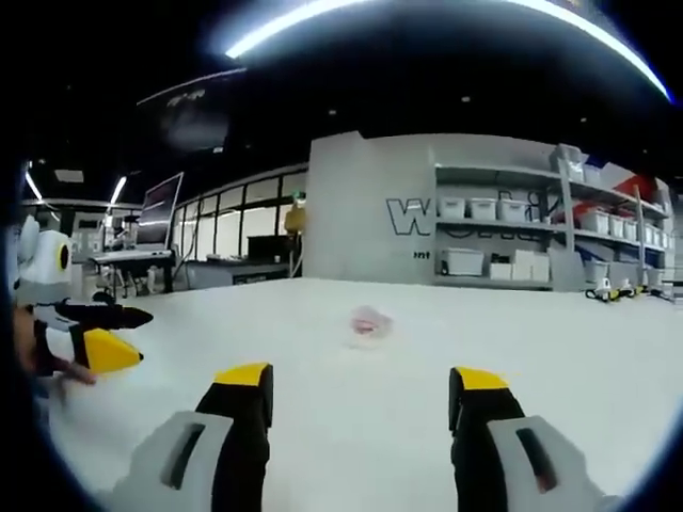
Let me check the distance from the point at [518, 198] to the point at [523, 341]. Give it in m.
2.94 metres.
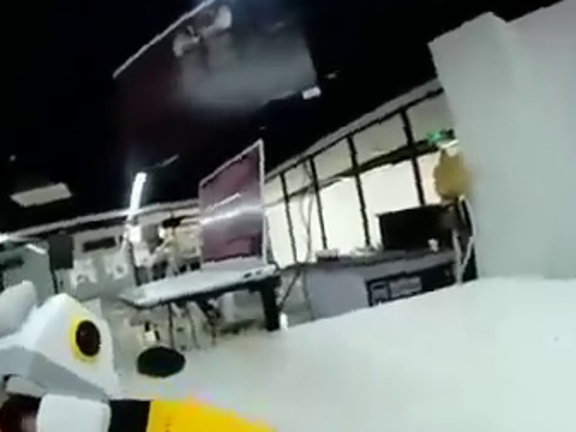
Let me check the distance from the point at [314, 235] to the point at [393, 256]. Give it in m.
2.94 metres.
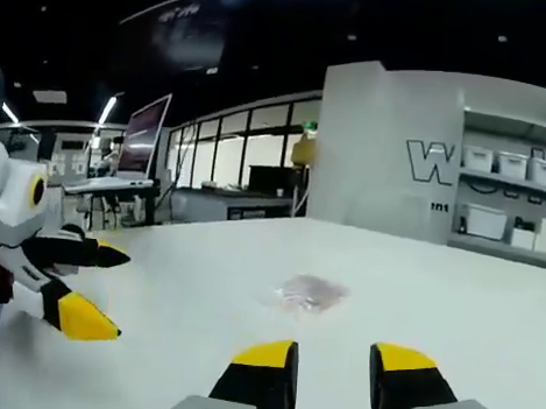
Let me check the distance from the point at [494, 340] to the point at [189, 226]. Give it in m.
0.81 metres.
